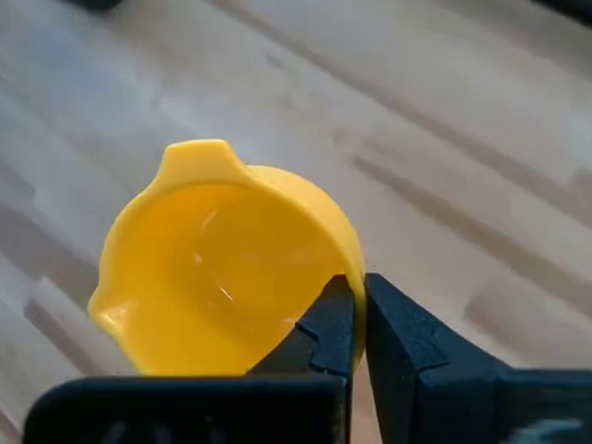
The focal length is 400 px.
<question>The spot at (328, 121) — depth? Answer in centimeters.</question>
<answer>27.5 centimeters</answer>
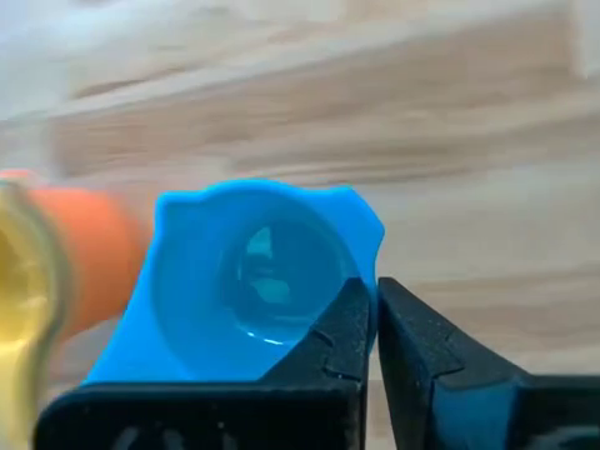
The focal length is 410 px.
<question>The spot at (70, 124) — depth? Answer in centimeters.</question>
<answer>25.6 centimeters</answer>
